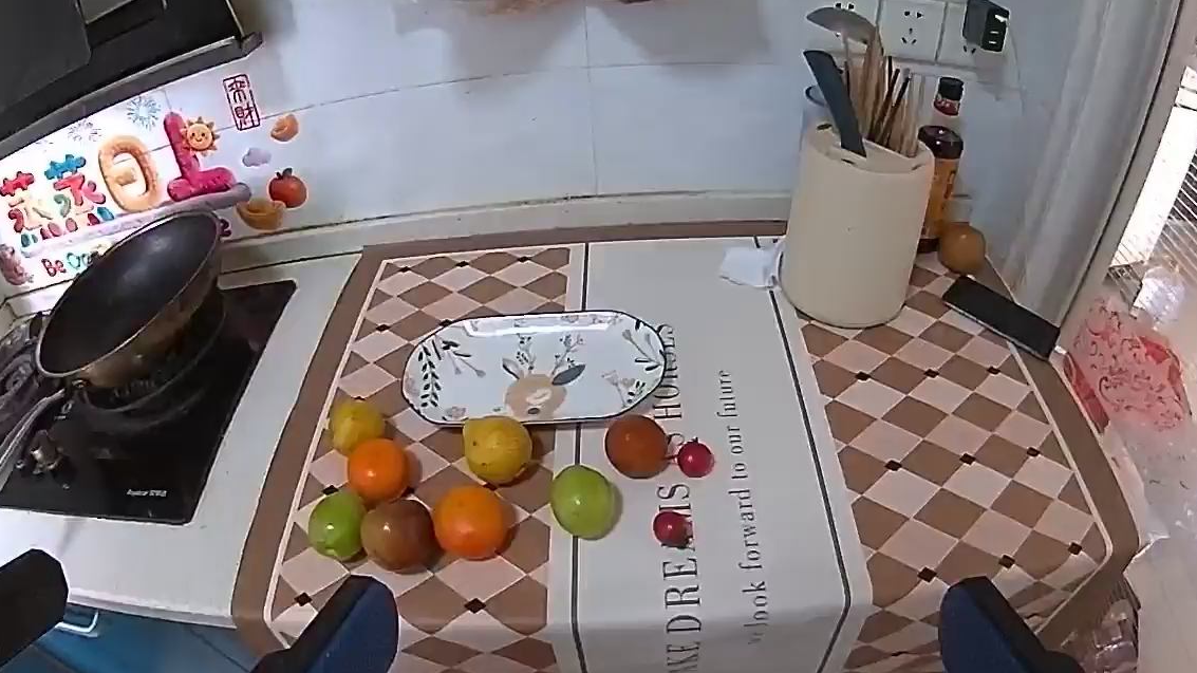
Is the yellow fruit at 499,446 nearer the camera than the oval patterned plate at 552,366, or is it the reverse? The yellow fruit is nearer.
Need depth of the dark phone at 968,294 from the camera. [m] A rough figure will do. About 0.77m from the camera.
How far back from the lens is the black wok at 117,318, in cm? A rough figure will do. Around 66cm.
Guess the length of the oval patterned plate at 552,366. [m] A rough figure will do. It comes to about 0.28m.
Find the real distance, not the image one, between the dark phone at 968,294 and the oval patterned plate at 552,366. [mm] About 528mm, straight-line.
